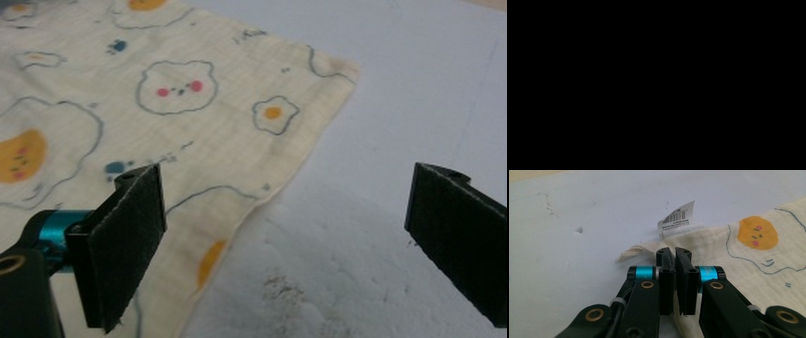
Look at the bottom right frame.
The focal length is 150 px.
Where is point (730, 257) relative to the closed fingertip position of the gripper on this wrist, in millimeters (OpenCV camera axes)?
(50, -5, 9)

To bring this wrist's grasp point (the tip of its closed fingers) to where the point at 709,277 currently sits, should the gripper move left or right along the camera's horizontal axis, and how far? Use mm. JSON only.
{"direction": "right", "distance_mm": 17}

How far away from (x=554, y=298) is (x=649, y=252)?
7.3cm

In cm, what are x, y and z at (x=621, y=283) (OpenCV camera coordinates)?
(-2.6, 2.1, 11.0)

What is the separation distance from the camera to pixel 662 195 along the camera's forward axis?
0.16 m

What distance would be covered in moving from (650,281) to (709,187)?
13.8 centimetres

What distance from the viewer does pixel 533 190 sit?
0.16m

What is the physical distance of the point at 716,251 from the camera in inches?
4.88

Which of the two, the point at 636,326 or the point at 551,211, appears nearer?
the point at 636,326

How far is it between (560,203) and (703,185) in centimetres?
15.0

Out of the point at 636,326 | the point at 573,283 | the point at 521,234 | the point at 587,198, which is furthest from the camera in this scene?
the point at 587,198

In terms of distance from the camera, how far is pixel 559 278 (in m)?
0.11

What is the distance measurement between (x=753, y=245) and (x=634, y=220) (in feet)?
0.35

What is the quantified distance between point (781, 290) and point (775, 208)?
88mm

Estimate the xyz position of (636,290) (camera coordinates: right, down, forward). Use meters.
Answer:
(-0.009, 0.016, 0.067)

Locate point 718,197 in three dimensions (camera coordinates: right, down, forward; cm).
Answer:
(6.4, -5.9, 15.7)

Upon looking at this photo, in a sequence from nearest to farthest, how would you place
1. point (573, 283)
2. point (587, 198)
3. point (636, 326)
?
point (636, 326) < point (573, 283) < point (587, 198)

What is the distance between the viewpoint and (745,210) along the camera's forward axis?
14.9 cm

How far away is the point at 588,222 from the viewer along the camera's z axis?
0.14 metres

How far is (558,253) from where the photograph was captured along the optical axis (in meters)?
0.12

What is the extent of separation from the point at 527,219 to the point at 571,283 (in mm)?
83

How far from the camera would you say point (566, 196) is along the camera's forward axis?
0.506 ft

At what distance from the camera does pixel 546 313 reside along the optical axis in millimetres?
99

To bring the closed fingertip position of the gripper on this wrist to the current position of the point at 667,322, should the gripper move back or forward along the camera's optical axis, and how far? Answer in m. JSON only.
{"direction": "back", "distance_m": 0.030}

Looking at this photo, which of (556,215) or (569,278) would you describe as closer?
(569,278)

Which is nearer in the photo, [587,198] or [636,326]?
[636,326]

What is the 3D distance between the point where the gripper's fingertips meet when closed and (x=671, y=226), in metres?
0.03
